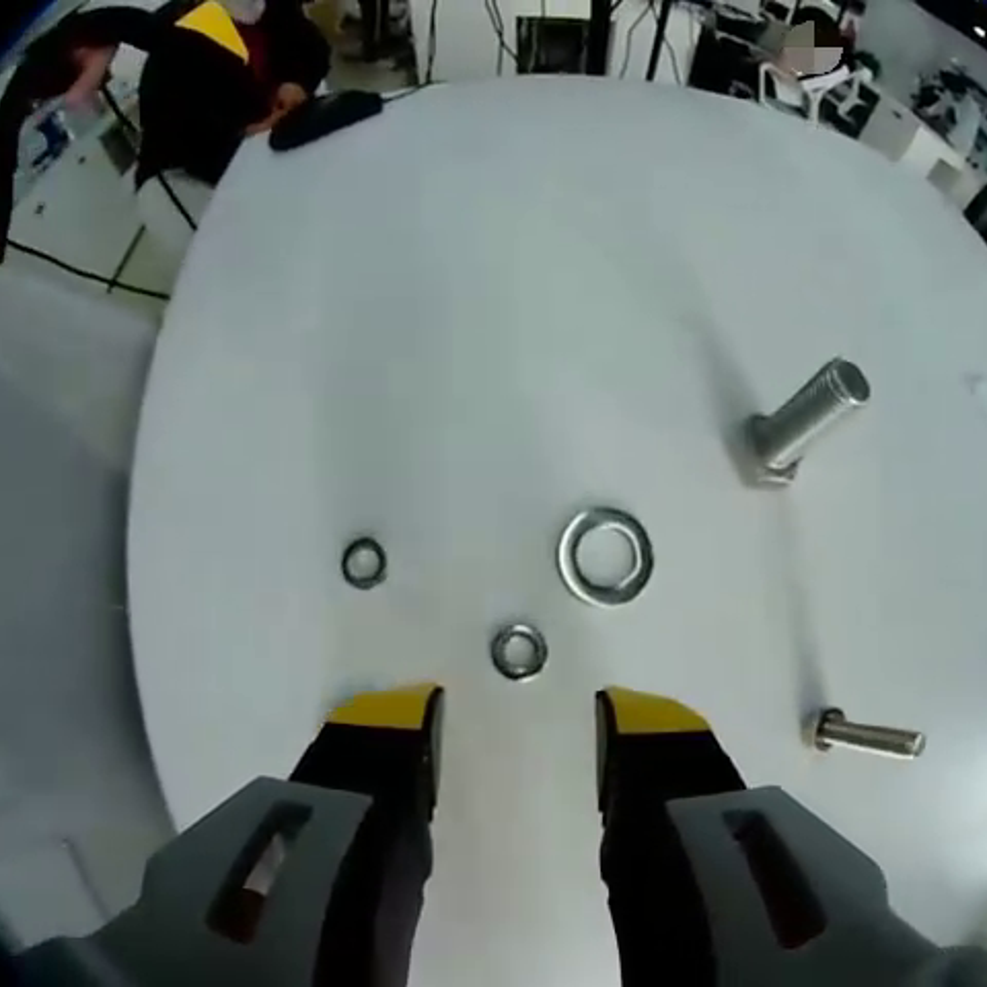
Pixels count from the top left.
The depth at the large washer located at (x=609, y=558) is 15.0 centimeters.
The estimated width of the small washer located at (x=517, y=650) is 1.9 centimeters.
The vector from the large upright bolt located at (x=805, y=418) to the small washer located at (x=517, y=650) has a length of 12.7 centimeters.
